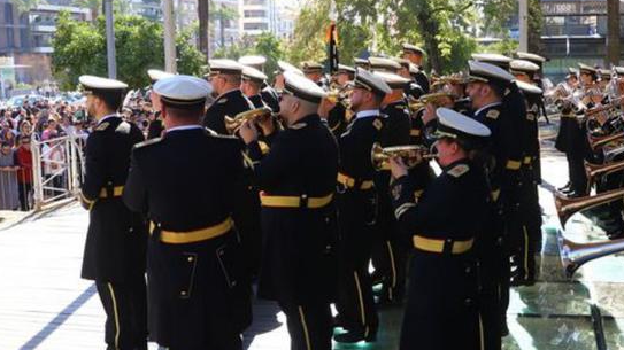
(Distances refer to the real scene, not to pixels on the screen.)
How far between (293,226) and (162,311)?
3.67ft

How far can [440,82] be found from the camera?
9222 mm

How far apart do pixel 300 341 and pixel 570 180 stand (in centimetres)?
743

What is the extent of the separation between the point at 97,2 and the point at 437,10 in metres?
56.6

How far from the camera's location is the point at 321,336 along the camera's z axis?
567cm

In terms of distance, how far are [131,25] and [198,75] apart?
2.69 metres

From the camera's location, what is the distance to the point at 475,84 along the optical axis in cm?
647

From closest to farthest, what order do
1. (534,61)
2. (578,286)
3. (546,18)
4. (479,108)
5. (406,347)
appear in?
(406,347)
(479,108)
(578,286)
(534,61)
(546,18)

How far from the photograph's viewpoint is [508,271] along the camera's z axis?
6.82 m

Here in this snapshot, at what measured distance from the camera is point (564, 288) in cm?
824

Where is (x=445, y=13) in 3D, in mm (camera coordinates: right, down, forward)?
(3868, -4698, 25961)

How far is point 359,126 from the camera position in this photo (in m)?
6.53

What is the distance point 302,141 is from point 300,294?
950 millimetres

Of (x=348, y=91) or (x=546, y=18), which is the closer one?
(x=348, y=91)

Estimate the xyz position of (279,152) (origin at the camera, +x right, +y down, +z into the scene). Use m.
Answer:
(-0.19, -0.14, 5.46)

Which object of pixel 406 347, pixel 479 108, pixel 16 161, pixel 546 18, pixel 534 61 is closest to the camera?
pixel 406 347

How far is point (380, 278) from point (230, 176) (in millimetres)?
3524

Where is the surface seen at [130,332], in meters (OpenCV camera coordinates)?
(-1.28, 1.12, 6.42)

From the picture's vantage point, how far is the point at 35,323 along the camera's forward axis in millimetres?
7454

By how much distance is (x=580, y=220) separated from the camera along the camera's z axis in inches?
452

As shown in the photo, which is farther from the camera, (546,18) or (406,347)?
(546,18)

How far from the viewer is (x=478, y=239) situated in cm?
472

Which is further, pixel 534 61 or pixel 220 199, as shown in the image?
pixel 534 61
